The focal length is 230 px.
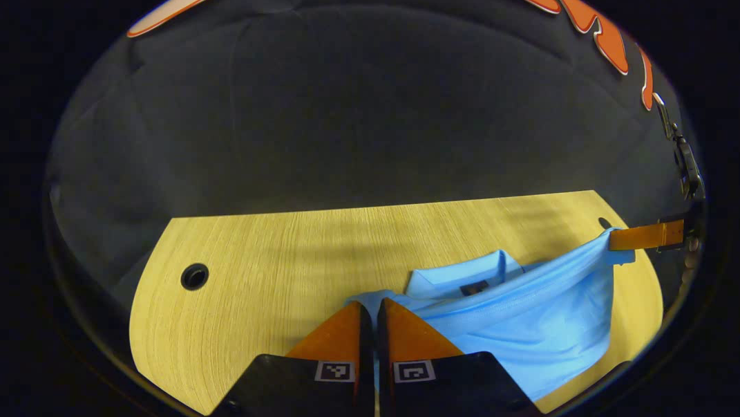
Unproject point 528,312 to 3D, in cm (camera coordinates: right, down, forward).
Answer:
(19.8, 14.8, 19.5)

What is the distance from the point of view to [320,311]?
231 mm

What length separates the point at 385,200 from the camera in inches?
13.37

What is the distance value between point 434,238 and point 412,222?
0.047 meters

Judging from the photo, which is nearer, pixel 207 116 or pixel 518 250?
pixel 207 116

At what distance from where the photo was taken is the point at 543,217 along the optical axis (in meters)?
0.359

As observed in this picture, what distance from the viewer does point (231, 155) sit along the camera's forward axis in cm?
22.4

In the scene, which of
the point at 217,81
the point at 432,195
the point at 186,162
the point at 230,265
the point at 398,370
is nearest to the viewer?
the point at 398,370

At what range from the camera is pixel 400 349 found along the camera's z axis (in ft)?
0.261

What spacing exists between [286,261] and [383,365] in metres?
0.249

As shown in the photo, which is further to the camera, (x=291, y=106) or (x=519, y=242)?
(x=519, y=242)

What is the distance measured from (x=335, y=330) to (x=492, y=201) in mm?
399

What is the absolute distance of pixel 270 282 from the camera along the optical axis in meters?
0.257

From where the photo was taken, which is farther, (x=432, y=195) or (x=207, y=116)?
(x=432, y=195)

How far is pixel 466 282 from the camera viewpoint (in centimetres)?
25.0

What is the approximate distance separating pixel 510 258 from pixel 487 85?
0.263 metres

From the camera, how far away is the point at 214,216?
12.19 inches

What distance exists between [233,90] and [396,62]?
0.161 m

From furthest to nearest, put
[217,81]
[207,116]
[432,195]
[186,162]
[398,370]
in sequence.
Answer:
[432,195] > [186,162] > [207,116] > [217,81] > [398,370]

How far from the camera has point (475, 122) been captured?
0.749ft

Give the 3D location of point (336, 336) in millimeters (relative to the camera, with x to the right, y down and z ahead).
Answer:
(-17, 72, 92)

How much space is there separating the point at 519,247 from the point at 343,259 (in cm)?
28.7

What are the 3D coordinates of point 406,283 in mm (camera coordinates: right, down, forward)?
(46, 108, 265)
